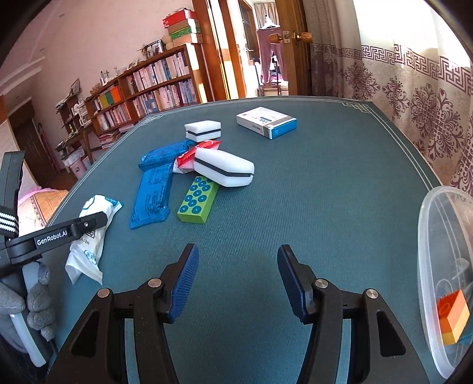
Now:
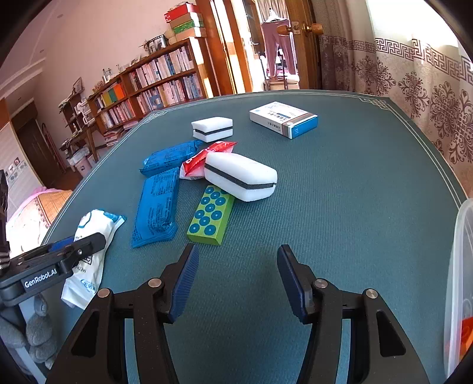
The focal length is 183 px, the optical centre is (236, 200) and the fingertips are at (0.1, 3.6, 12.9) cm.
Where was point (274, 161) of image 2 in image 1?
[255, 158]
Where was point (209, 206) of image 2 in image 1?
[196, 192]
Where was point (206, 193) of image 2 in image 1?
[195, 182]
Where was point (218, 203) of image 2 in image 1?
[204, 189]
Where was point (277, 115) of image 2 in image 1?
[260, 119]
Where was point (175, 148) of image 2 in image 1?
[170, 147]
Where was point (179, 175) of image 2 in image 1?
[173, 168]
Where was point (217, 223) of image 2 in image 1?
[203, 204]
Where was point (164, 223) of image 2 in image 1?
[158, 205]
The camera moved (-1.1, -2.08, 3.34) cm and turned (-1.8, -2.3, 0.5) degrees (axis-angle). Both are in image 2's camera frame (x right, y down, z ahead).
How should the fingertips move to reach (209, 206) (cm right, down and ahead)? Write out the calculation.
Same point in image 1: (196, 192)
Lens distortion: small
Corrected for the turn = (196, 192) rotated by (1.8, 2.3, -0.5) degrees = (203, 187)
Disparity in y = 187 − 206 = -19 px
Pixels from centre = 187 − 200 = -13 px
Depth = (focal length × move down − pixels from centre × move ahead) / disparity = (183 × (-2.08) − (-13) × 3.34) / (-19) = (-380.64 − (-43.42)) / (-19) = -337.22 / (-19) = 17.7 cm
Right of the camera = (x − centre x) × depth / focal length = (209 − 236) × 17.7 / 183 = -2.6 cm
Down from the camera = (y − centre y) × depth / focal length = (206 − 200) × 17.7 / 183 = 0.6 cm
From the fingertips = (right, down, depth) − fingertips = (-2.6, 0.6, 17.7) − (0.1, 3.6, 12.9) = (-2.7, -3.0, 4.8) cm
Between the fingers? no
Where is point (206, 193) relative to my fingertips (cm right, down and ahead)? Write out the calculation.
Same point in image 1: (195, 182)
Lens distortion: small
Corrected for the turn = (195, 182) rotated by (1.8, 2.3, -0.5) degrees = (202, 177)
Disparity in y = 177 − 193 = -16 px
Pixels from centre = 177 − 200 = -23 px
Depth = (focal length × move down − pixels from centre × move ahead) / disparity = (183 × (-2.08) − (-23) × 3.34) / (-16) = (-380.64 − (-76.82)) / (-16) = -303.82 / (-16) = 19.0 cm
Right of the camera = (x − centre x) × depth / focal length = (206 − 236) × 19.0 / 183 = -3.1 cm
Down from the camera = (y − centre y) × depth / focal length = (193 − 200) × 19.0 / 183 = -0.7 cm
From the fingertips = (right, down, depth) − fingertips = (-3.1, -0.7, 19.0) − (0.1, 3.6, 12.9) = (-3.2, -4.3, 6.1) cm
Between the fingers? no
